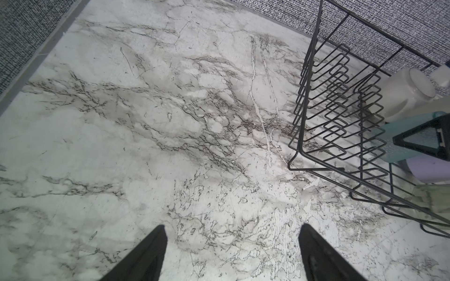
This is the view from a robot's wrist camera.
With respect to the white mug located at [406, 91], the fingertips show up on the left side of the frame.
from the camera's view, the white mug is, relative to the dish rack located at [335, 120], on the right.
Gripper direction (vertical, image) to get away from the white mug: down.
